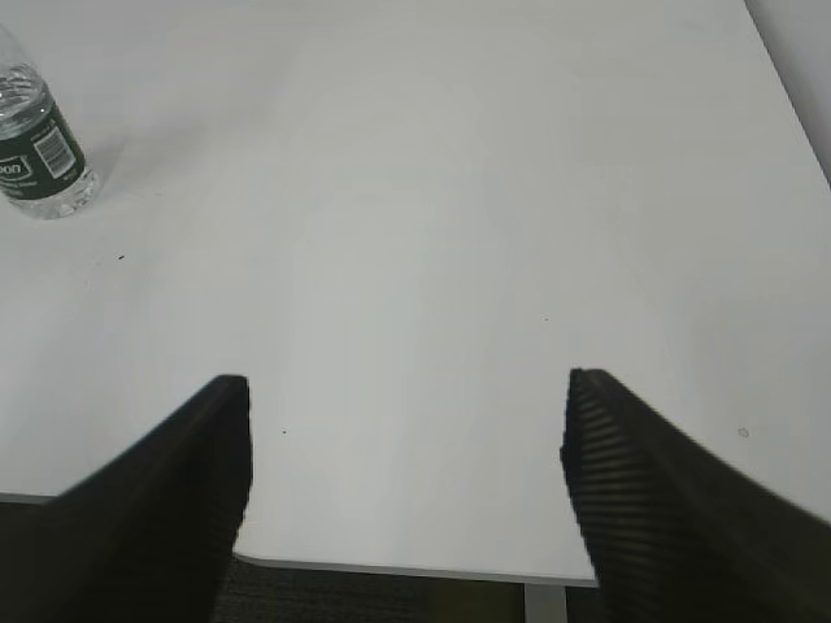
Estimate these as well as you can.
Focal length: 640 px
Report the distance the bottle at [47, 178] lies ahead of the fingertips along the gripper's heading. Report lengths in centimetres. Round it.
About 33 centimeters
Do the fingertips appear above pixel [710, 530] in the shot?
Yes
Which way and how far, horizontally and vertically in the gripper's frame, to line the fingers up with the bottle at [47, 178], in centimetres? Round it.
Left: 24 centimeters and down: 4 centimeters
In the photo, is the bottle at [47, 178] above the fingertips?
Yes
